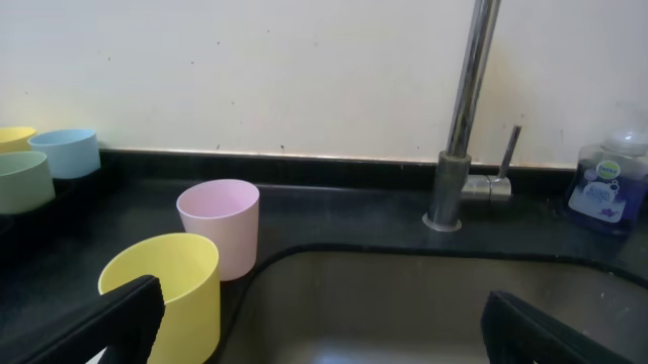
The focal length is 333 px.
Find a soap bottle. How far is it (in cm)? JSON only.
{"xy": [605, 188], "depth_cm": 40.4}
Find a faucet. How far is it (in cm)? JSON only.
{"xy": [461, 120], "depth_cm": 37.4}
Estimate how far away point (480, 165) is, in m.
0.48
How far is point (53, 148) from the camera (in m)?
0.44
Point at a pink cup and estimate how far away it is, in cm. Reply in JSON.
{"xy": [219, 225], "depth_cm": 29.3}
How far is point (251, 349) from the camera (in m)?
0.32
